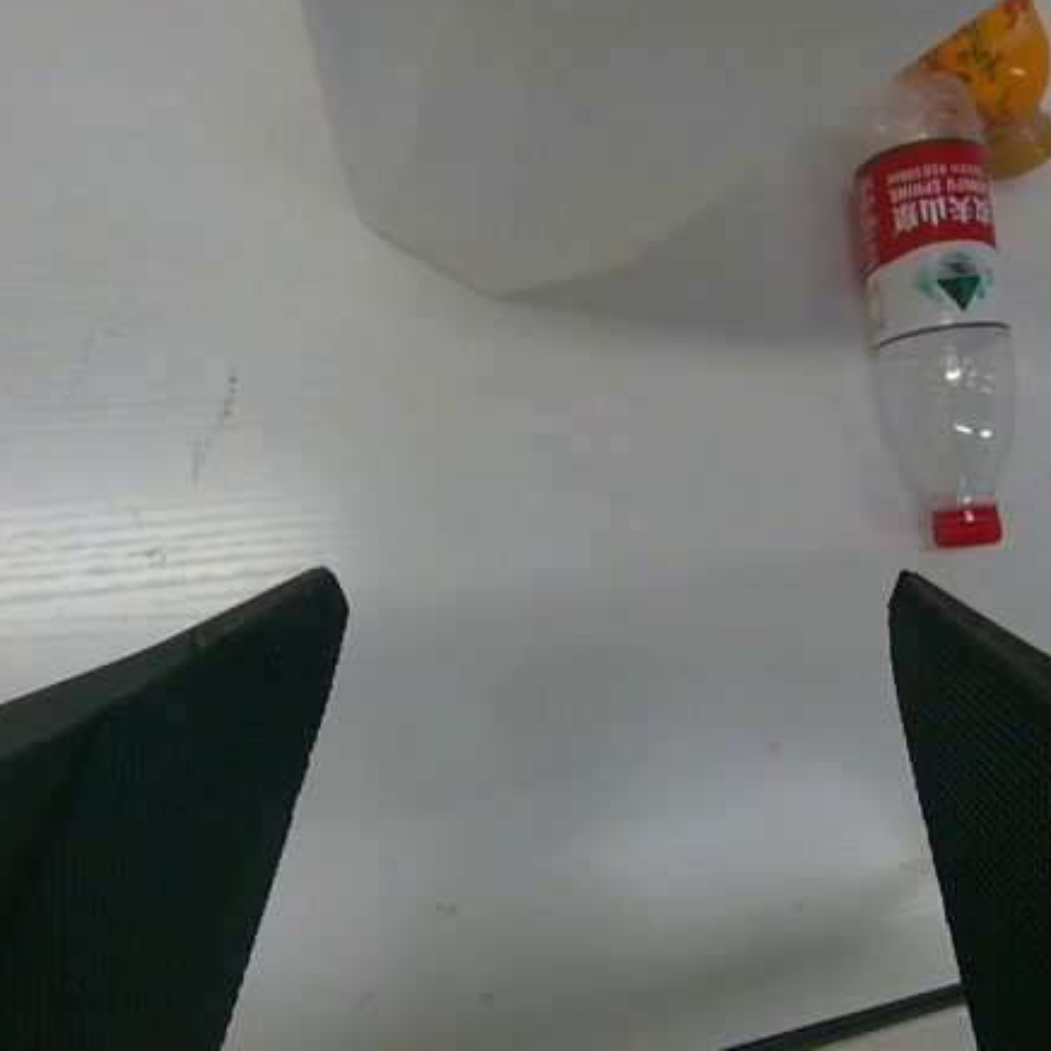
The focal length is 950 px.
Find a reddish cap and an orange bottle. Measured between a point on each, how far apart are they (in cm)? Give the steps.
Reddish cap: at (963, 526), depth ≈ 44.2 cm
Orange bottle: at (999, 51), depth ≈ 46.2 cm
Gap across the image ≈ 23.4 cm
Depth gap = 46.2 - 44.2 = 2.0 cm
Total distance = √(gap across the image² + depth gap²) = √(23.4² + 2.0²) = 23.5 cm
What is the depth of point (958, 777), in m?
0.113
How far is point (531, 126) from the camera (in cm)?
24.3
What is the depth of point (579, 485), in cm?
42.2
